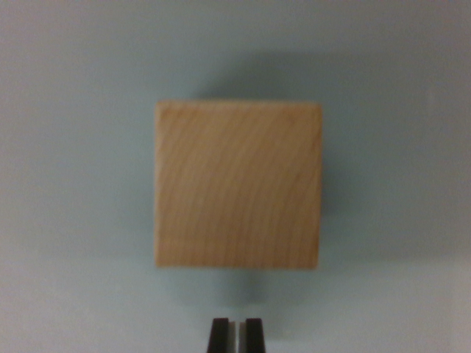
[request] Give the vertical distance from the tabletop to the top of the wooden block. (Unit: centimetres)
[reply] It reaches 4.4 cm.
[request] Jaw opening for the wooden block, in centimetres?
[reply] 4.3 cm
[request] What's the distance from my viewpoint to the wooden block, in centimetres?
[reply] 11.7 cm.
